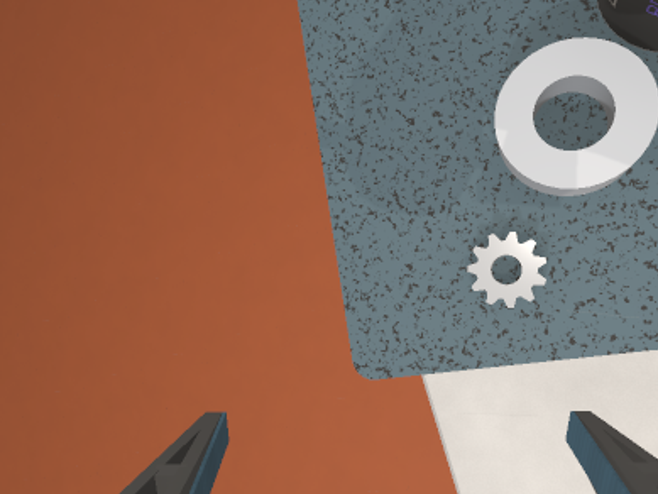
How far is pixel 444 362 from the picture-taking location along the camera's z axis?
0.746 ft

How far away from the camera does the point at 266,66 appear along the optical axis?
107.7 cm

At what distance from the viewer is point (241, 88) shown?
109.9 centimetres

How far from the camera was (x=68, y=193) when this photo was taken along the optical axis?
50.46 inches

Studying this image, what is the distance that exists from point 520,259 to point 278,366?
0.870 metres

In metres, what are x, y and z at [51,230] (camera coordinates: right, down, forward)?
(-0.712, -0.039, 1.297)

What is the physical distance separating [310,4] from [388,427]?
0.823 meters

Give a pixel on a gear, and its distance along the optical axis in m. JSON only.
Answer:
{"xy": [493, 256], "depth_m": 0.213}

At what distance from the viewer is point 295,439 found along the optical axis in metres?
0.994

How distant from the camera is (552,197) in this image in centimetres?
21.3

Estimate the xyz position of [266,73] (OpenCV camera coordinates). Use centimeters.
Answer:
(-13.4, -38.1, 107.6)

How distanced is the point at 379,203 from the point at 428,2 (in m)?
0.105

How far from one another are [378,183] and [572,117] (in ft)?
0.316

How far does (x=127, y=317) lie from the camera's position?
1.184m

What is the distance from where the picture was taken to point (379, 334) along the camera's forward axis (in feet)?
0.790
